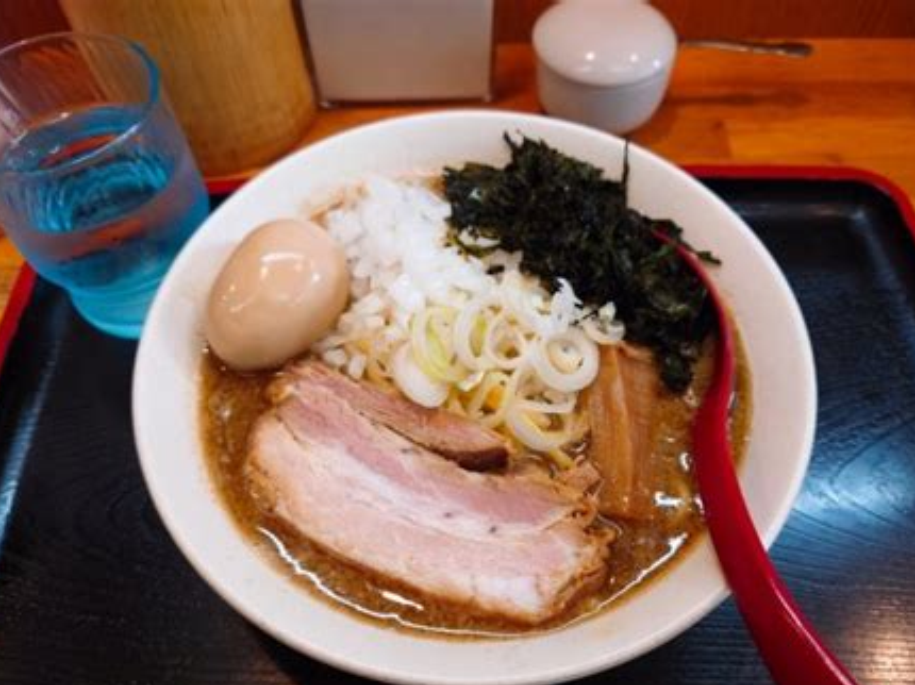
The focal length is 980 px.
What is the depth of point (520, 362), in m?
0.325
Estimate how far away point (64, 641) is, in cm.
30.9
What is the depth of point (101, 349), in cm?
37.4
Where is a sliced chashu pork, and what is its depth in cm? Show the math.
Position in the image: (422, 509)
Endpoints: (252, 437), (596, 581)
Apparent span = √((596 - 252)² + (581 - 437)²) = 373 px
Actual span ≈ 11.6 cm
Distance = focal length × actual span / apparent span = 980 × 11.6 / 373 = 30.5 cm
